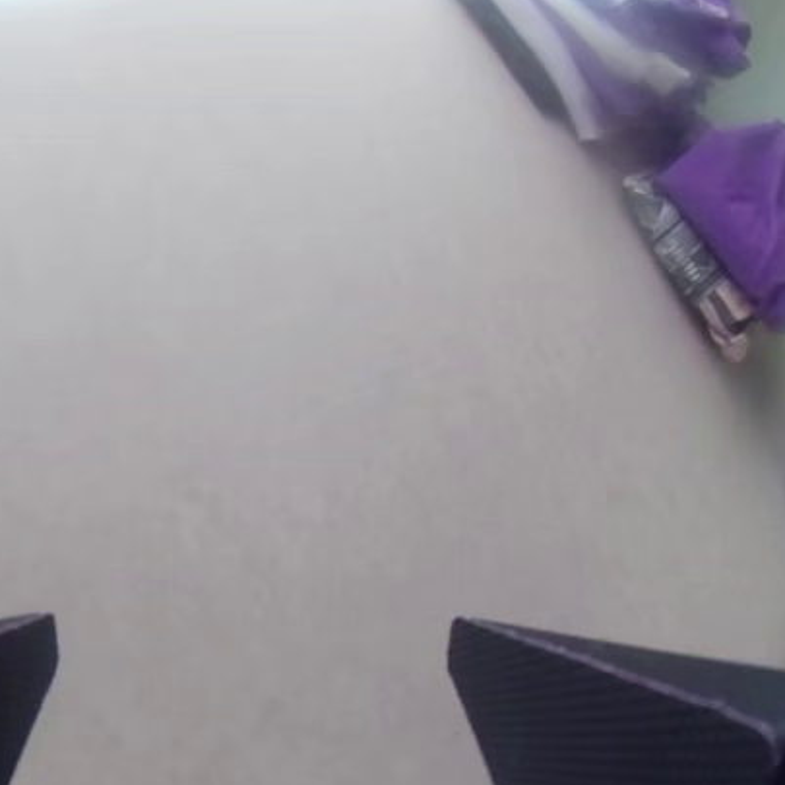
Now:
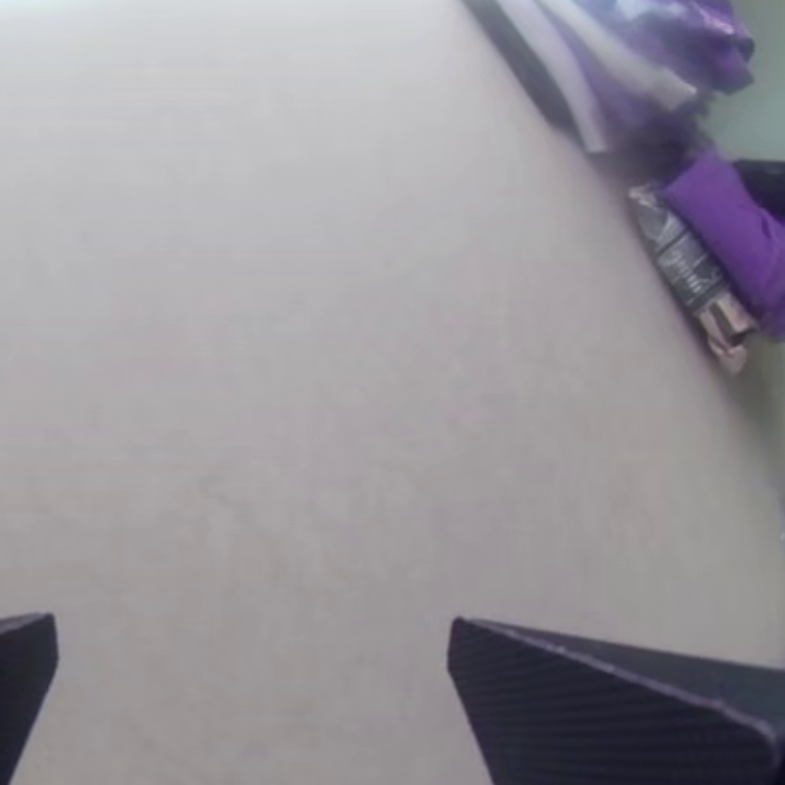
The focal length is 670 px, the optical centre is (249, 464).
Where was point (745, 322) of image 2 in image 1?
[745, 310]
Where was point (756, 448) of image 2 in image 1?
[759, 440]
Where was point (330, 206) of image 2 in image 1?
[309, 200]
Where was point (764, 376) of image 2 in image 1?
[767, 367]
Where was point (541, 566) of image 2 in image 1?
[530, 563]
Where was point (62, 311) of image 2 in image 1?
[34, 310]
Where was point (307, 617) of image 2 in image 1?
[281, 615]
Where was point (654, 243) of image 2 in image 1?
[650, 231]
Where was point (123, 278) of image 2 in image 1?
[95, 276]
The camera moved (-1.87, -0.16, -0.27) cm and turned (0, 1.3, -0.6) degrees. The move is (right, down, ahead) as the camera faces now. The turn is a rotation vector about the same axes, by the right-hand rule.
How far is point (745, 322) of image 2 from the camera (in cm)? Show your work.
Match in image 1: (745, 310)
Lens distortion: too large to triangulate
Estimated depth: about 44.2 cm
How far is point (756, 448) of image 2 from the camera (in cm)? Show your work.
Match in image 1: (759, 440)
Lens distortion: too large to triangulate
Estimated depth: about 50.7 cm
